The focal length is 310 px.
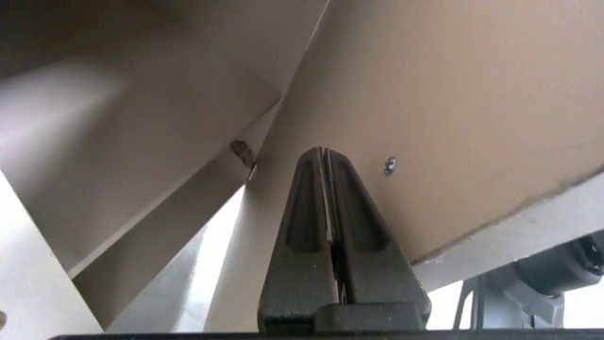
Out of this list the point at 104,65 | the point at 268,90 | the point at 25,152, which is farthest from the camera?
the point at 268,90

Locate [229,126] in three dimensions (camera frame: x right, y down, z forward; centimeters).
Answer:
(-10.0, -6.5, 42.2)

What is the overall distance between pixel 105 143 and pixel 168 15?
0.892ft

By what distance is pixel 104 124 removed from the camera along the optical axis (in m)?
0.34

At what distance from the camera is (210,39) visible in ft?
1.62

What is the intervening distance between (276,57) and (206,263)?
0.48 m

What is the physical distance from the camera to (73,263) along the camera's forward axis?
0.881ft

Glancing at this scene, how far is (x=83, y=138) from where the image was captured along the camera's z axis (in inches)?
12.77

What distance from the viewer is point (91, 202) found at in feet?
0.98

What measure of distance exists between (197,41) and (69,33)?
0.553 ft

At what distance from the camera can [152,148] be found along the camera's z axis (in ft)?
1.15

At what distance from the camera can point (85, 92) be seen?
35.8 centimetres

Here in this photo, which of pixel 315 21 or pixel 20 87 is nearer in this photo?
pixel 20 87

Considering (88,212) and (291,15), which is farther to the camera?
(291,15)

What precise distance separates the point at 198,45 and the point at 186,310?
530 mm

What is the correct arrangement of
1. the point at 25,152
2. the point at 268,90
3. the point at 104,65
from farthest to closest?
the point at 268,90 → the point at 104,65 → the point at 25,152

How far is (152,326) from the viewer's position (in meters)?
0.61

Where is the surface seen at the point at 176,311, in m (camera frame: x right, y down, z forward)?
(-0.268, 0.291, 0.643)

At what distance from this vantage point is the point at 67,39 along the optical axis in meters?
0.39

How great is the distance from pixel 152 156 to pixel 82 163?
66 mm

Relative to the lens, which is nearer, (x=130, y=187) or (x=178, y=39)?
(x=130, y=187)

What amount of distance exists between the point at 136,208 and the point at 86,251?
0.06 m

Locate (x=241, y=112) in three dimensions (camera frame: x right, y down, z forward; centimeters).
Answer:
(-9.0, -8.8, 44.9)
